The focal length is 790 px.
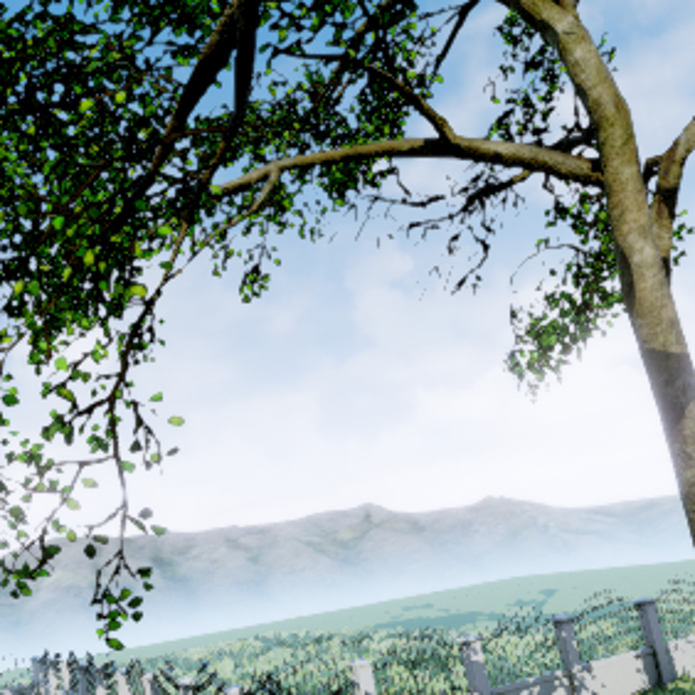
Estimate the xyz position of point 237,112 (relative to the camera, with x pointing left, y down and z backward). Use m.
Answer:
(1.07, -2.12, -7.51)

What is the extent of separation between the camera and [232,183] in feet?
75.2

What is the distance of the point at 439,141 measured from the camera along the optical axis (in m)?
20.7

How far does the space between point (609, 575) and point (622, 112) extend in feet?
218

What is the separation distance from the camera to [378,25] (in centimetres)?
1729

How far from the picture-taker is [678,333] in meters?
17.0

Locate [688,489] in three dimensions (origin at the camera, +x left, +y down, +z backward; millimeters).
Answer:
(-6713, 2962, -16444)

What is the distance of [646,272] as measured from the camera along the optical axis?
56.7 ft

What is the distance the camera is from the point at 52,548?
8.03 m

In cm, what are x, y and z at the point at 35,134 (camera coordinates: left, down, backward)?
(532, -351, -1325)

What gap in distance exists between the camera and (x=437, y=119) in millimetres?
20306

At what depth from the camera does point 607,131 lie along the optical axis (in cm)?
1823

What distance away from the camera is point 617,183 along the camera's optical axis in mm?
17896
